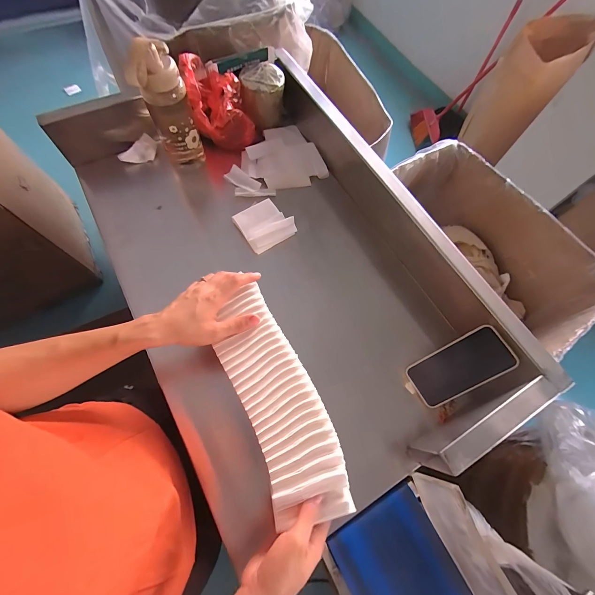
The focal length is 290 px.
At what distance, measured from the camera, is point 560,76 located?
1224 millimetres

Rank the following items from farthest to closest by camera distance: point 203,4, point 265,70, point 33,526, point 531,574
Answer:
point 203,4 > point 265,70 > point 531,574 > point 33,526

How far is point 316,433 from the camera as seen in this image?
1.255 ft

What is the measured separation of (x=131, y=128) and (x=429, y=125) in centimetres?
191.2

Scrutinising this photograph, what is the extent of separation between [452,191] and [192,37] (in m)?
0.793

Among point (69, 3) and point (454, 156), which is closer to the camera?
point (454, 156)

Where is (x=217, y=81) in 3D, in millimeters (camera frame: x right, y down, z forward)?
(-163, -436, 594)

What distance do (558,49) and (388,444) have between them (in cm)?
167.8

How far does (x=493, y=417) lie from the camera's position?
396 mm

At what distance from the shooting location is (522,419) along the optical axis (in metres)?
0.396

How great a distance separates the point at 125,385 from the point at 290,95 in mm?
715

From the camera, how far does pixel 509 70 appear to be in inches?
53.33

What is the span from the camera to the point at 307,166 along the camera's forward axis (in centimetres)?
65.8

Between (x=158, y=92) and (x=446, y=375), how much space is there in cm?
68.9

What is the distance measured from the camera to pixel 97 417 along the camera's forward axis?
374mm

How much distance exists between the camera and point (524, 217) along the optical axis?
2.669ft

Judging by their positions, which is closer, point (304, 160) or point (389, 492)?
point (389, 492)

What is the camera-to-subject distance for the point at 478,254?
0.910m

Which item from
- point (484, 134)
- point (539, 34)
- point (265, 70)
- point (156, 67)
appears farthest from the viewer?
point (484, 134)

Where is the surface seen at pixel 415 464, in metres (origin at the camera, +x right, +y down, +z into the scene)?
(0.183, 0.260, 0.456)

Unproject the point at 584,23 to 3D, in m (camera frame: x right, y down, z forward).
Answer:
(1.219, -1.163, 1.248)

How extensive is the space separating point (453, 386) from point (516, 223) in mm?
628

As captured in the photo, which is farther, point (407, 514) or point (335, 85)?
point (335, 85)
